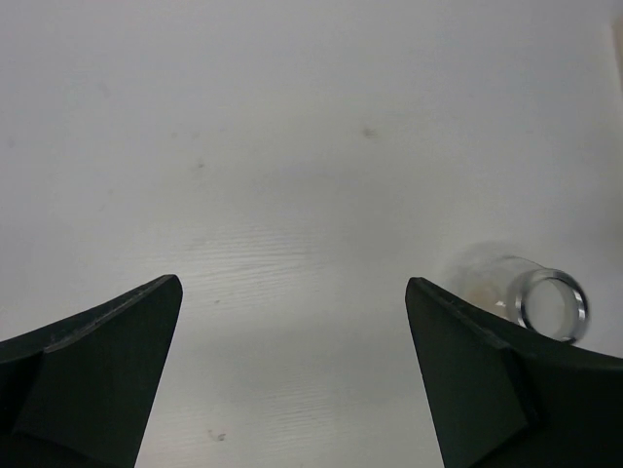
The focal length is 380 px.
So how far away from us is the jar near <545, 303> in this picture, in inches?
12.4 inches or so.
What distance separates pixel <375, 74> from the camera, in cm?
Around 46.0 centimetres.
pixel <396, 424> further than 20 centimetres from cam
yes
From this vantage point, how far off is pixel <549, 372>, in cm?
Pixel <549, 372> sits about 6.2 centimetres away.
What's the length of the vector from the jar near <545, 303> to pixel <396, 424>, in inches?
Straight line: 7.4 inches.
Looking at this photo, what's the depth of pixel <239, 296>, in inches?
About 15.5 inches.
